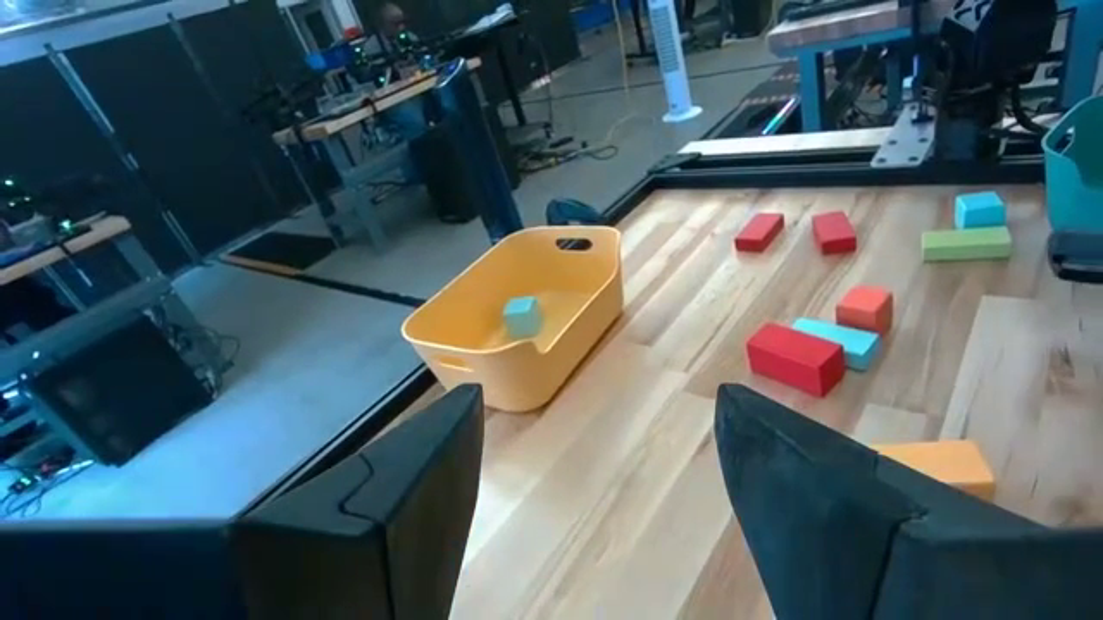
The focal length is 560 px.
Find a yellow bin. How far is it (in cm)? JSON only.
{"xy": [554, 264], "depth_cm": 60.8}
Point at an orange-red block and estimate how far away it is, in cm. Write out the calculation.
Location: (795, 359)
Opposite edges: (787, 382), (803, 335)
Apparent span = √((803 - 787)² + (382 - 335)²) = 50 px
Physical span ≈ 3.6 cm
Depth = focal length × physical span / apparent span = 560 × 3.6 / 50 = 40.3 cm
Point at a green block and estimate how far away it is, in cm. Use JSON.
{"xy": [971, 243], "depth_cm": 46.3}
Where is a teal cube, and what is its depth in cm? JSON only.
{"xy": [523, 309], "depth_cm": 56.0}
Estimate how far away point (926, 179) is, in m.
0.590
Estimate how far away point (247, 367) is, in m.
2.675
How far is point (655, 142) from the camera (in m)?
3.758
